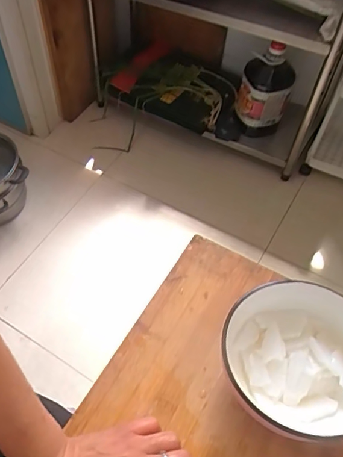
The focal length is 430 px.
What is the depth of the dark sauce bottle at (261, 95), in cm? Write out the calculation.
Opposite edges: (280, 42), (248, 136)
Actual size ≈ 30.3 cm
Size in the image = √((280 - 248)² + (136 - 42)²) = 99 px
Depth = focal length · actual size / size in the image = 430 · 30.3 / 99 = 131.6 cm
